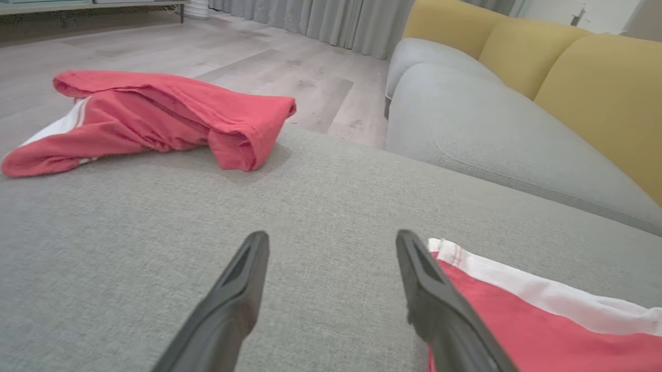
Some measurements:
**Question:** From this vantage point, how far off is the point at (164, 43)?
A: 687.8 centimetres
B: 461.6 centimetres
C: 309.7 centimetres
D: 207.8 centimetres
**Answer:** D

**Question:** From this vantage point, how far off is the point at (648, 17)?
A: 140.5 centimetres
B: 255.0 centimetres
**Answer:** A

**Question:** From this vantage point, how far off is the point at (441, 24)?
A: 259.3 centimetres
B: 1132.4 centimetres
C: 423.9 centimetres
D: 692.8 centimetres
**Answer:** A

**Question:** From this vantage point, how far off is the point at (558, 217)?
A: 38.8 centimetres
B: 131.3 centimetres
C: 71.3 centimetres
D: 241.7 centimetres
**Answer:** A

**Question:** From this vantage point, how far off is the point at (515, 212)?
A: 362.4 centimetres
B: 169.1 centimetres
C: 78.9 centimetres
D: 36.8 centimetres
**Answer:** D

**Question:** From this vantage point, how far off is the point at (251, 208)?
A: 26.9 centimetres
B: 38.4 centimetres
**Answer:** A

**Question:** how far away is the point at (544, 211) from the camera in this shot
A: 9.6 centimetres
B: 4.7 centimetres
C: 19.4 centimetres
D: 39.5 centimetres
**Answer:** D

